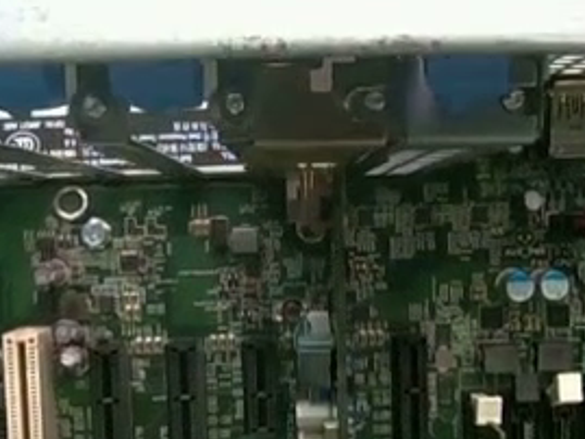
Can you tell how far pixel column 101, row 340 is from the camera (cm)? 23.4
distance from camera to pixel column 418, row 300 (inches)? 9.3
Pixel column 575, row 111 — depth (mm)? 220
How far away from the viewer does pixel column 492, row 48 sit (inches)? 3.4
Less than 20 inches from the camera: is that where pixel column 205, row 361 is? Yes
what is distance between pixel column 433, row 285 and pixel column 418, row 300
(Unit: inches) 0.2
